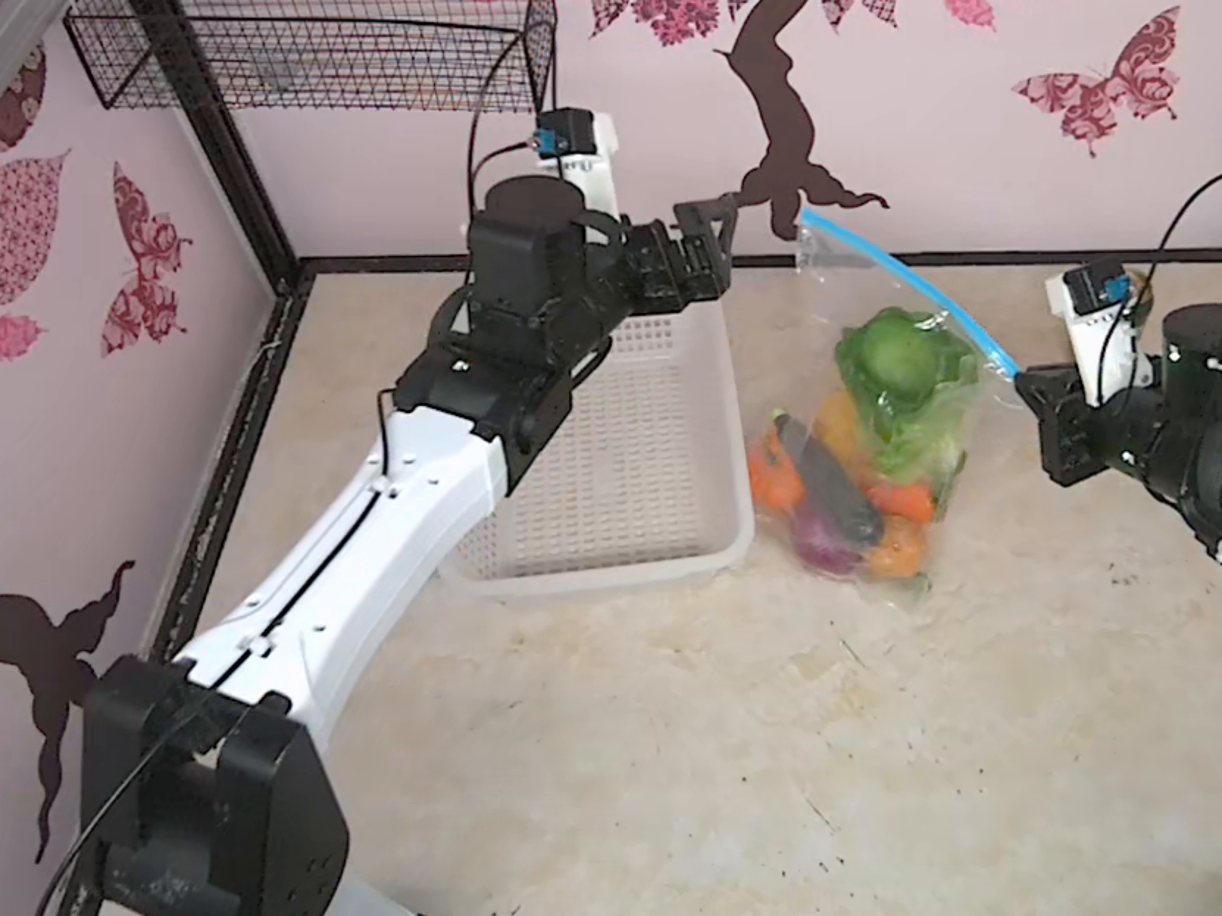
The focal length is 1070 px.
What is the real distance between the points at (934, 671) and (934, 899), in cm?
18.4
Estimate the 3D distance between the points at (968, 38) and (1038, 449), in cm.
51.5
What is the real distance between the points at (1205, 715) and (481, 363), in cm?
68.9
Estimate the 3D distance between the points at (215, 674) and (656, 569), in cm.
45.7
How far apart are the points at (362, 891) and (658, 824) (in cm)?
31.2
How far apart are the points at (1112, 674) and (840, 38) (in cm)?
65.5
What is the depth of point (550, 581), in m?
0.87
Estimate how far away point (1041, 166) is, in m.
1.19
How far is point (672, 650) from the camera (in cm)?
94.3
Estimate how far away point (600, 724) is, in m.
0.91
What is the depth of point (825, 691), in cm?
91.7
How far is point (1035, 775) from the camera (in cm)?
87.5
